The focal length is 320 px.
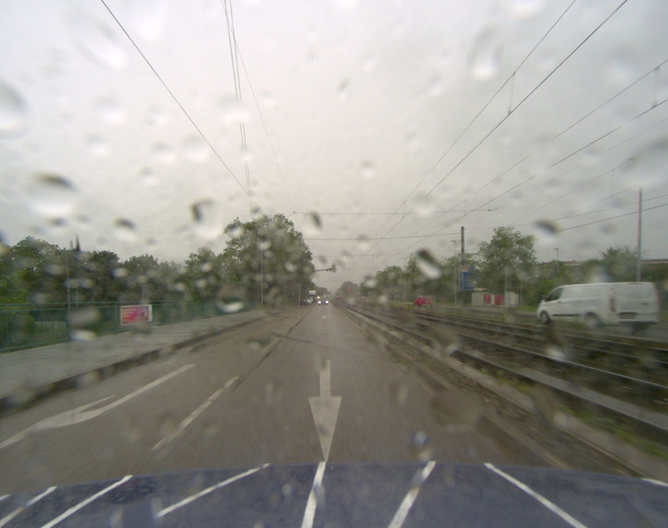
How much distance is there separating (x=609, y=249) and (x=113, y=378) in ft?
180

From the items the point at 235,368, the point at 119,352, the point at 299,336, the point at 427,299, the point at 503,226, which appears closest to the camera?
the point at 235,368

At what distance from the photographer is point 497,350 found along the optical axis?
29.1 ft

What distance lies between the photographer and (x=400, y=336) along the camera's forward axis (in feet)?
38.4

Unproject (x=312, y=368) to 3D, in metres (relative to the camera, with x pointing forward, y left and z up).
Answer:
(7.39, 0.52, -2.47)

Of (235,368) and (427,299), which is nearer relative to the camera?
(235,368)

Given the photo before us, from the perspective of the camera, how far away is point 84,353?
8.89 meters

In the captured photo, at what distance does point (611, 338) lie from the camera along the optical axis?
11154 mm

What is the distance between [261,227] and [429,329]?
38.7 m

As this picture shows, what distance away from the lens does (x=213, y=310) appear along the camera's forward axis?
77.5 feet

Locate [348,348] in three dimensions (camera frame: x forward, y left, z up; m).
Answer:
(9.96, -0.43, -2.68)

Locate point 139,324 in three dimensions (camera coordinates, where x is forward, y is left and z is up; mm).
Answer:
(14125, 8824, -2749)

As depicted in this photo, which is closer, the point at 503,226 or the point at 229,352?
the point at 229,352

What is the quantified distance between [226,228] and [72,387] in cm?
4495

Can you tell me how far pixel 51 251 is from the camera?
7790cm

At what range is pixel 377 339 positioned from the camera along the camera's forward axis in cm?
1109

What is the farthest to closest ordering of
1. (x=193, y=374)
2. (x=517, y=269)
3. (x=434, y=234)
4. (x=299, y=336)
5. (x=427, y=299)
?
(x=517, y=269)
(x=434, y=234)
(x=427, y=299)
(x=299, y=336)
(x=193, y=374)

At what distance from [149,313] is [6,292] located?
26466 mm

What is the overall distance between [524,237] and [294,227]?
129 ft

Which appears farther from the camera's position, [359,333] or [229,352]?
[359,333]

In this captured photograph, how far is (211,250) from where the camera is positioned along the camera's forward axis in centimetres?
6897

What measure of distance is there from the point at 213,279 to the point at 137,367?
25.5 m

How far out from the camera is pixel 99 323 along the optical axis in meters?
11.7
